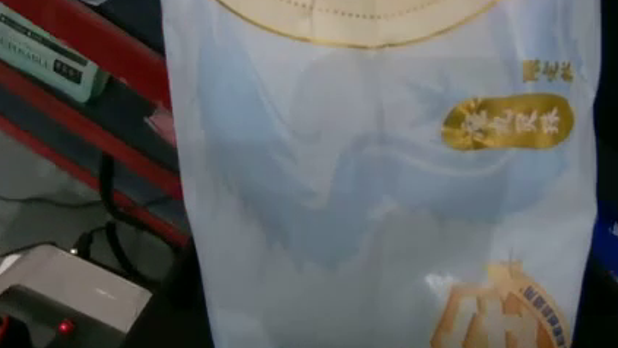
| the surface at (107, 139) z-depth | 754 millimeters |
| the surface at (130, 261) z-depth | 1198 millimeters |
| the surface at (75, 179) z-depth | 1249 millimeters |
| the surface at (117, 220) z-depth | 1185 millimeters |
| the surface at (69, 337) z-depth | 957 millimeters |
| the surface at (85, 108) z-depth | 748 millimeters |
